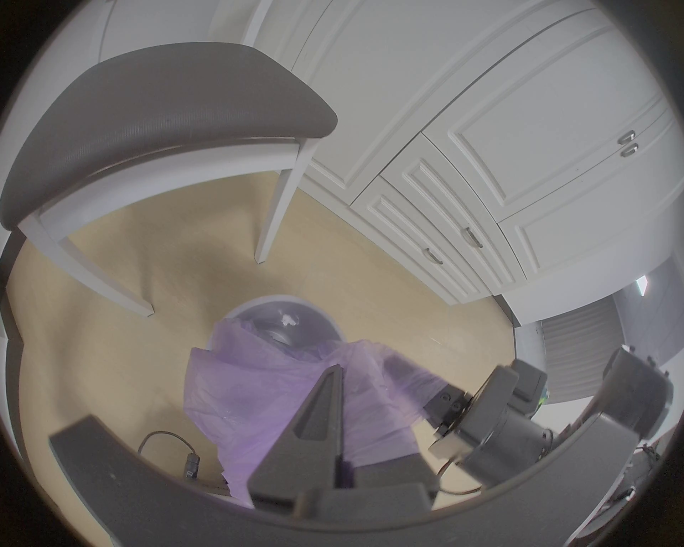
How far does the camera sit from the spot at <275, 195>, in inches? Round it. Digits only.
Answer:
12
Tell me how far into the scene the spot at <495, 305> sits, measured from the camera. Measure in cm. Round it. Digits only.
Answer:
148
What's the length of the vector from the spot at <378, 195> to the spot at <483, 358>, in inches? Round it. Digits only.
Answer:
51
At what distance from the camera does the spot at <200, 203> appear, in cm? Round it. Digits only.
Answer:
47
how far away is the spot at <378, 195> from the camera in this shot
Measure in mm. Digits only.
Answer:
605
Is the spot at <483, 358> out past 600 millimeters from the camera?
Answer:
Yes
